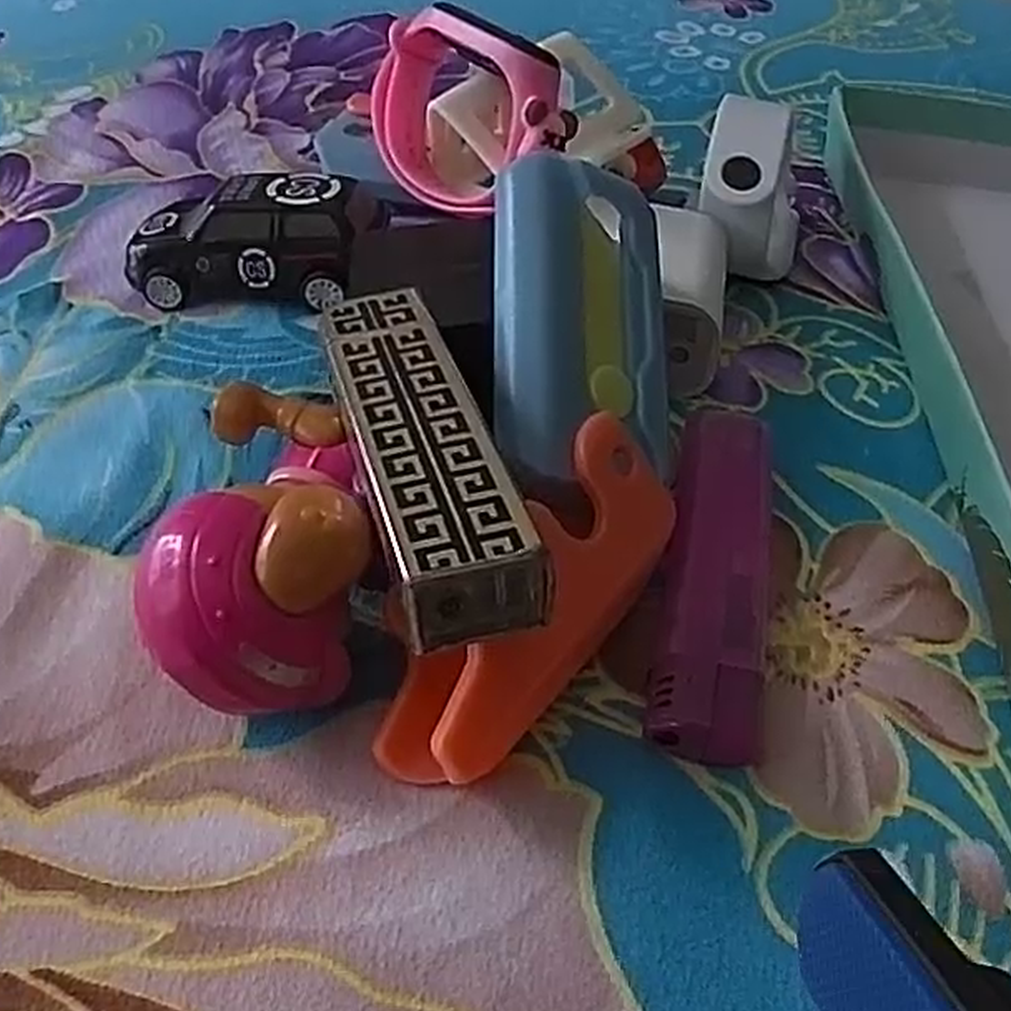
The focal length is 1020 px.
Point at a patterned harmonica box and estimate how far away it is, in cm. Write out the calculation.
Position in the image: (433, 461)
Opposite edges: (365, 476), (493, 439)
Span in the image = sqrt((493 - 365)**2 + (476 - 439)**2) = 133 px
Physical span ~ 2.1 cm
Distance = focal length * physical span / span in the image = 1020 * 2.1 / 133 = 16.1 cm
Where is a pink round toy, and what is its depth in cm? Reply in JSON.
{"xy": [241, 602], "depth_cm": 16.0}
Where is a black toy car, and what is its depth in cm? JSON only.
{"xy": [250, 245], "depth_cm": 25.4}
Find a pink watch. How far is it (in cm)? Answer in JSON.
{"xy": [458, 95], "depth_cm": 24.5}
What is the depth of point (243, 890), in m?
0.160
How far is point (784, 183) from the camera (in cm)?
23.1
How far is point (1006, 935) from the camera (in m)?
0.135
